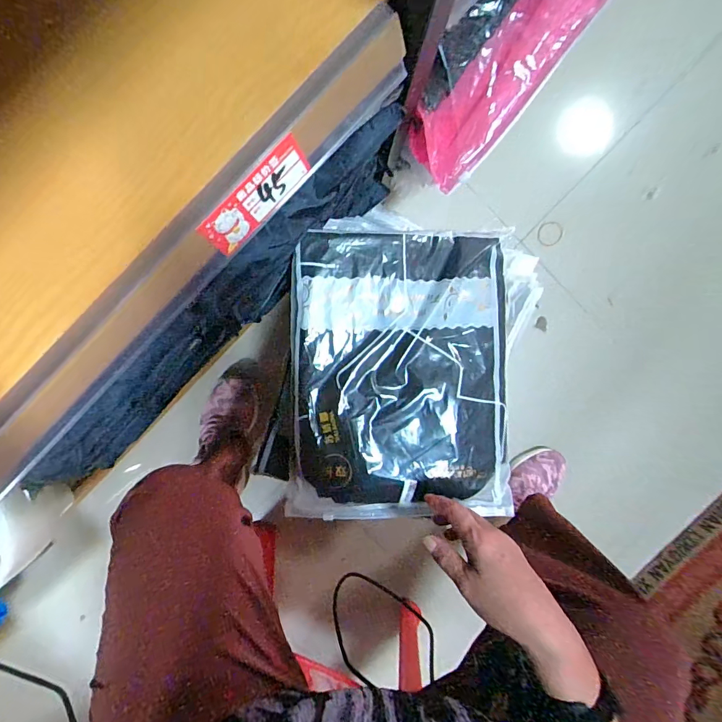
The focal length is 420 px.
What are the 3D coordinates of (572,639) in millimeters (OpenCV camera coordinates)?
(170, 224, 338)

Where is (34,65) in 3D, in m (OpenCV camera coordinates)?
(-0.218, -0.197, 0.280)

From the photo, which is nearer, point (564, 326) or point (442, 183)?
point (442, 183)

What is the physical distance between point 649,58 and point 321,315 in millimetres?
1145

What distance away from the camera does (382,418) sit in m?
0.484

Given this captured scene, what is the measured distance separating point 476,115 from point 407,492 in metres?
0.415

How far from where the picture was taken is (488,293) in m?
0.502

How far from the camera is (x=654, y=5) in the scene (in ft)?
3.397

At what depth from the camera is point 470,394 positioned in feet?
1.611

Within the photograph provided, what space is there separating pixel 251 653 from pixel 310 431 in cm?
21.5

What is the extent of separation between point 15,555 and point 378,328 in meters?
0.541

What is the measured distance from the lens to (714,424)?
1.821ft

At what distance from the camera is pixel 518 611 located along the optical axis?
0.346m

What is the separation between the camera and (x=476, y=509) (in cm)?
49.4

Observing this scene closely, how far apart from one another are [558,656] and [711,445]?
0.487 meters

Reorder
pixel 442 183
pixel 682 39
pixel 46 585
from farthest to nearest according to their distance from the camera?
1. pixel 682 39
2. pixel 46 585
3. pixel 442 183

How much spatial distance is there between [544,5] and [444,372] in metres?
0.368

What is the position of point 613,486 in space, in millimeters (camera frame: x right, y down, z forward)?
(539, 269, 896)

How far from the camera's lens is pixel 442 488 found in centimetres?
48.1

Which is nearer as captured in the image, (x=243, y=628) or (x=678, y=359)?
(x=243, y=628)

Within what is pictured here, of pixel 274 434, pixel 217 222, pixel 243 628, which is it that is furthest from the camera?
pixel 274 434

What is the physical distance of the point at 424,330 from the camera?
49.0 cm

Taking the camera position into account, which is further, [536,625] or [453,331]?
[453,331]
